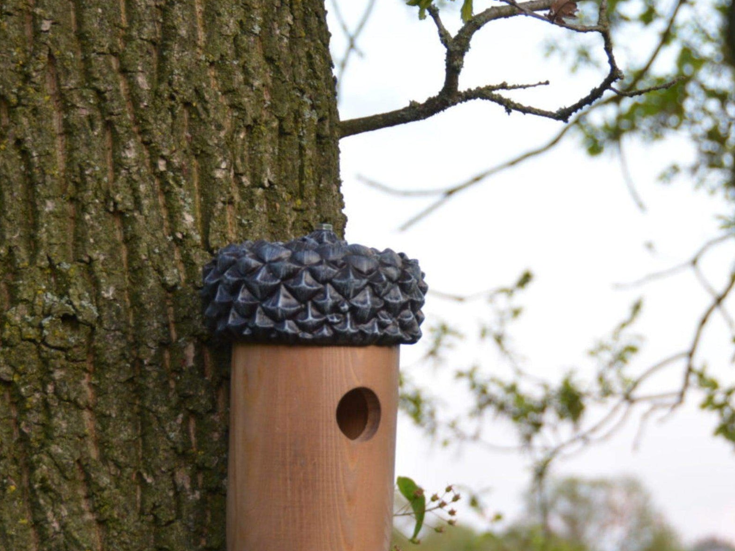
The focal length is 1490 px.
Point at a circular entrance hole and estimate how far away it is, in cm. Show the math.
Pixel: (358, 413)
Endpoints: (357, 440), (360, 387)
Span in pixels = sqrt((360 - 357)**2 + (440 - 387)**2) = 53 px
True span ~ 3.6 cm
Depth = focal length * true span / span in pixels = 1490 * 3.6 / 53 = 101.2 cm
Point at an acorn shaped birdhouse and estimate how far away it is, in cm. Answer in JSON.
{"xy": [311, 415], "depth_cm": 92.8}
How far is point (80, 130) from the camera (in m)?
0.974
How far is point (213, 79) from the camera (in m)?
1.014
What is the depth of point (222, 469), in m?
0.980
